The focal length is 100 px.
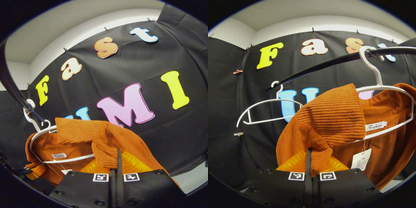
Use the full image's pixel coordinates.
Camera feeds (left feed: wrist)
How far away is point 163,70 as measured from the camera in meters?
0.53

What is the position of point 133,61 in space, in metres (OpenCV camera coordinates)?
(0.217, -0.371, 0.607)

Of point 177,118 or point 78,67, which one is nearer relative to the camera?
point 177,118

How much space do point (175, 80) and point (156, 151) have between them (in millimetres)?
636

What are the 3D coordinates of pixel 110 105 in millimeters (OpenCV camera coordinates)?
(47, 13, 644)

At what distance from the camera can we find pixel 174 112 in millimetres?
506

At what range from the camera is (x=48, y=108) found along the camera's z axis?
850 millimetres

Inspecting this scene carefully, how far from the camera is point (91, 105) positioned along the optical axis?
27.53 inches

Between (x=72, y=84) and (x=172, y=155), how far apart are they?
1126 millimetres

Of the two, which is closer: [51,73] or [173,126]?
[173,126]

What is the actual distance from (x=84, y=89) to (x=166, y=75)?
643mm

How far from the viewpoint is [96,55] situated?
70.7cm

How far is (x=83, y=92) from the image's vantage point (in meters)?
0.73

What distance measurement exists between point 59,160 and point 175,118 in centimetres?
70.0

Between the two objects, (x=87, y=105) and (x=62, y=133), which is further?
(x=87, y=105)

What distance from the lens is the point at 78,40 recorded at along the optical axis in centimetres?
86.5

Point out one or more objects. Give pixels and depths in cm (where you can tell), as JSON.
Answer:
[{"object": "hanger", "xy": [32, 144]}, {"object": "sweater", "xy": [85, 138], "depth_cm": 11.8}, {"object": "rail", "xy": [10, 84]}]

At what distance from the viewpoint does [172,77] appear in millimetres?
505
